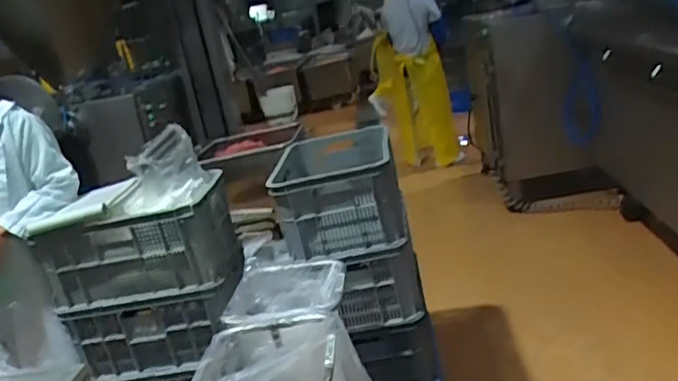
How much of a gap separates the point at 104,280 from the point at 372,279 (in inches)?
30.33

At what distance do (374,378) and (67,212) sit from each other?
102.9 cm

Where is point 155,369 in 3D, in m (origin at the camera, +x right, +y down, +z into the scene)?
(-0.553, 0.539, 1.768)

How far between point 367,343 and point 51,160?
1.173 metres

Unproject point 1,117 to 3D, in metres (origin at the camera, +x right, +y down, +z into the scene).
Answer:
(-1.044, -0.227, 1.814)

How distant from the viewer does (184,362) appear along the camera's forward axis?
175.8cm

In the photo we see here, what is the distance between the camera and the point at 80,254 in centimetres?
168.0

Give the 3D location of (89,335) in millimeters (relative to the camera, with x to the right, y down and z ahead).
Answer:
(-750, 434, 1761)

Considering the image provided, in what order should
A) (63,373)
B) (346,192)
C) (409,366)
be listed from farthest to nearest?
(409,366)
(346,192)
(63,373)

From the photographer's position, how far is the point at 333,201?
1666mm

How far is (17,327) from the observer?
187.9cm

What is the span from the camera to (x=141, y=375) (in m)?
1.754

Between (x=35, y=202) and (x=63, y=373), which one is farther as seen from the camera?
(x=35, y=202)

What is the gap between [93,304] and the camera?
1688mm

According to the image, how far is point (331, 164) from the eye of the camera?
7.436 feet

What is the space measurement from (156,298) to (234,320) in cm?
31.7

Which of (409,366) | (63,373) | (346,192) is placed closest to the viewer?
(63,373)

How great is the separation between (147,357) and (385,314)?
2.414 feet

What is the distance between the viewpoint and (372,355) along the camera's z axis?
1.787 meters

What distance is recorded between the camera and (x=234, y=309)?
1.529 m

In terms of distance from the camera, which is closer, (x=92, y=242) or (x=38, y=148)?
(x=92, y=242)

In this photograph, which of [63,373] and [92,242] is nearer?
[63,373]

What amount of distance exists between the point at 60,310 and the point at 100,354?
0.181 meters
